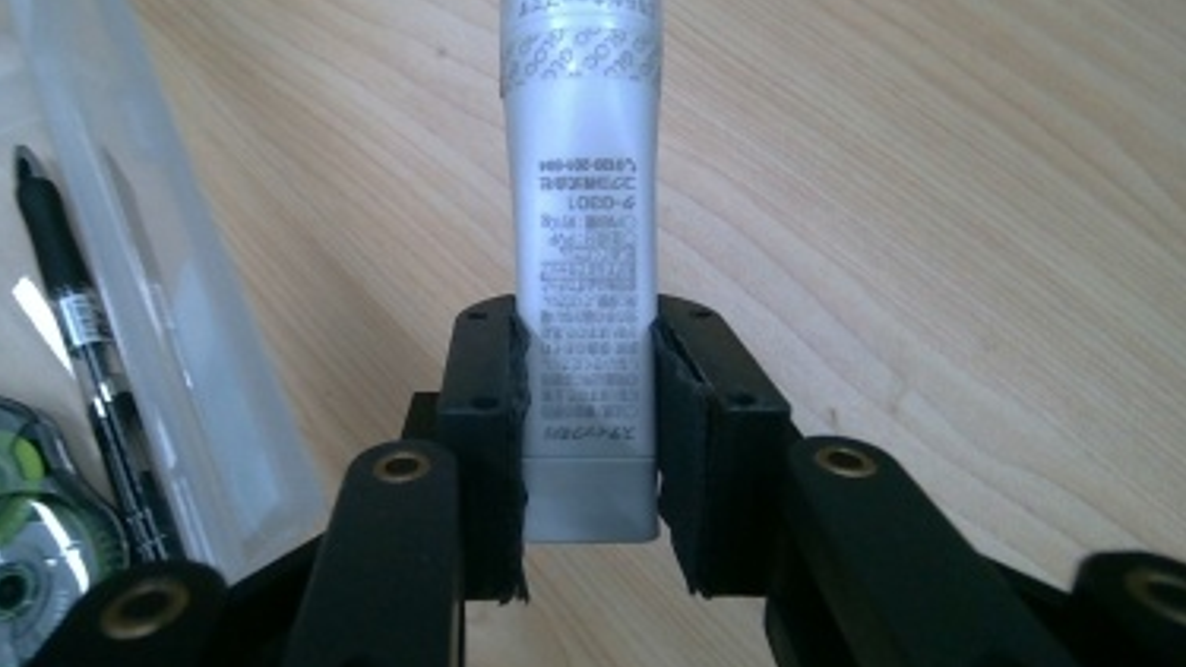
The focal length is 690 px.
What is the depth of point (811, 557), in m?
0.064
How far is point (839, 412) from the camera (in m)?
0.191
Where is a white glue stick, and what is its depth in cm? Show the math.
Pixel: (580, 11)
Opposite edges: (517, 232), (653, 232)
Span in the image = 653 - 517 = 136 px
Real span ≈ 1.8 cm
Depth = focal length * real span / span in the image = 690 * 1.8 / 136 = 9.1 cm
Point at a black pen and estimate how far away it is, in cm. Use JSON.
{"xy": [83, 324], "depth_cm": 18.9}
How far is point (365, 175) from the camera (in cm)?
21.4
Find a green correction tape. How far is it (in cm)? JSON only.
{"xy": [14, 535], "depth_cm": 16.6}
